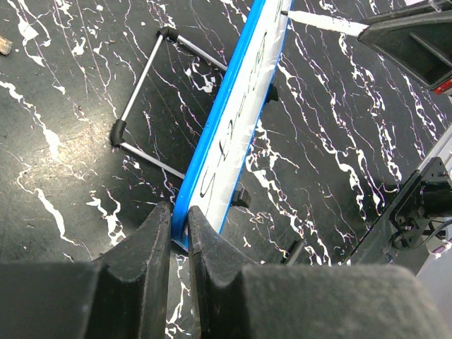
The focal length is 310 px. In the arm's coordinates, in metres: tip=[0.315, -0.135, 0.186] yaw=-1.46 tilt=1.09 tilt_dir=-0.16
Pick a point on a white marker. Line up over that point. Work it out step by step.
White marker: pixel (326, 22)
Where the gripper would land: (102, 213)
Error right in the picture ~ 0.152 m
Error up in the picture ~ 0.160 m
Picture right, in the arm's axes = (cos(yaw), sin(yaw)) = (cos(-1.46), sin(-1.46)) = (0.111, -0.994)
Picture up, in the arm's axes = (-sin(yaw), cos(yaw)) = (0.994, 0.111)
Move = error right * picture right + error up * picture up = 0.152 * (0.111, -0.994) + 0.160 * (0.994, 0.111) = (0.176, -0.133) m
Goal = tip + move = (0.315, -0.135) + (0.176, -0.133) = (0.491, -0.268) m
Length of the move = sqrt(0.176**2 + (-0.133)**2) = 0.221 m
Lined up to begin with (within 0.02 m)? 0.221 >= 0.02, so no
